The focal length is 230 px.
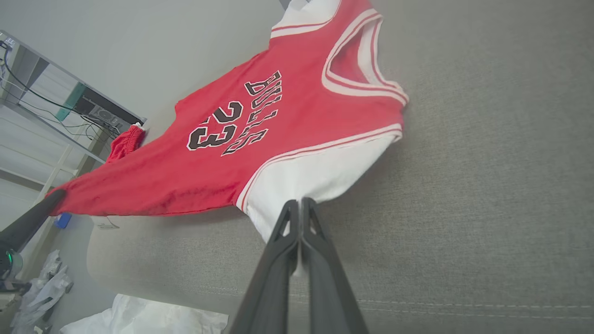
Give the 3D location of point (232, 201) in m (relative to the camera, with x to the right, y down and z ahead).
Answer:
(-0.062, 0.033, 0.231)

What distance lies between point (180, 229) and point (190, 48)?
0.740 metres

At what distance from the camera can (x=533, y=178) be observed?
5.22 inches

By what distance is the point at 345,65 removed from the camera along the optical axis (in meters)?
0.257

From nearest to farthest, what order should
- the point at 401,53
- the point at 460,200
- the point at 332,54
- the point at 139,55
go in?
the point at 460,200
the point at 401,53
the point at 332,54
the point at 139,55

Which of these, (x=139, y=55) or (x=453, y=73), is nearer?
(x=453, y=73)

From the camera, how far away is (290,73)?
30.5 centimetres

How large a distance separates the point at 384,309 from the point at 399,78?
0.198 m

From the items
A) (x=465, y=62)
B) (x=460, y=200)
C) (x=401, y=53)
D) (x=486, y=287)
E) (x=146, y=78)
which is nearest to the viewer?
(x=486, y=287)

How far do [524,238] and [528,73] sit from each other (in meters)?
0.122

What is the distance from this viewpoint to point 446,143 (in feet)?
0.559

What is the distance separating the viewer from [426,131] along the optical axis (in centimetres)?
18.2

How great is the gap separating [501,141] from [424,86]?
7.9 centimetres

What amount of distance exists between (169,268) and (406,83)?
34.1 centimetres

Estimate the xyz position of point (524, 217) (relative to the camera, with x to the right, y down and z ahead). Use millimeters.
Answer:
(133, 29, 128)

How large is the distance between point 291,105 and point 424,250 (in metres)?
0.190

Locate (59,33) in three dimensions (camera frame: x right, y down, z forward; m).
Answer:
(-0.842, -0.482, 0.773)

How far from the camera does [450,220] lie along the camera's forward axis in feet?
0.486

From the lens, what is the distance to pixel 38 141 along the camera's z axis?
7.003 ft

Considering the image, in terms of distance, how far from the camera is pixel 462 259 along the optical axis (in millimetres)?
135

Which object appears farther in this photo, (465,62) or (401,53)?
(401,53)

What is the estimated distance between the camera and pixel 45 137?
2.165m

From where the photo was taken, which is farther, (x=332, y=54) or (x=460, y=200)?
(x=332, y=54)
